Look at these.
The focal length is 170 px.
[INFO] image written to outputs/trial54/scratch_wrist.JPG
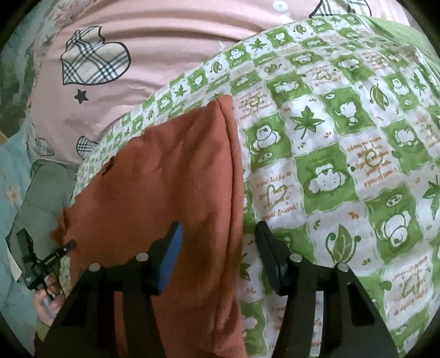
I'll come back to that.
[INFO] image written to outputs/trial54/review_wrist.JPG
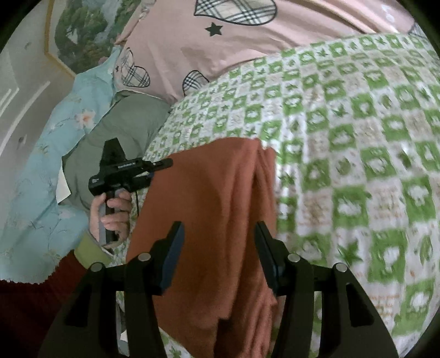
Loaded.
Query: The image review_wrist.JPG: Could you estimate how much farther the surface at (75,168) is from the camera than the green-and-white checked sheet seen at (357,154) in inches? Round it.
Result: 13
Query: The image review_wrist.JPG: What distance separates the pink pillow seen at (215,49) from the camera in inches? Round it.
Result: 14
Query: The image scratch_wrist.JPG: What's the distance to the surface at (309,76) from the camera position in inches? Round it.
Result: 5
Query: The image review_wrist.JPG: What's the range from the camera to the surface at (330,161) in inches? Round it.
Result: 7
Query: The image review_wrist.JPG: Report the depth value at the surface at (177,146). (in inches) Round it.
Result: 17
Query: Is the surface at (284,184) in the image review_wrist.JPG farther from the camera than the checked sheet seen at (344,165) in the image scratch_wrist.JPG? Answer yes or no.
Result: Yes
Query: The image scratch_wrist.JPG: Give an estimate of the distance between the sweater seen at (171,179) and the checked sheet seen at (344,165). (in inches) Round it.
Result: 6
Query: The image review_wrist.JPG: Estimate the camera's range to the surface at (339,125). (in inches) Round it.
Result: 7
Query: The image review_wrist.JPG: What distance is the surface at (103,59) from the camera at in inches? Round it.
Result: 28
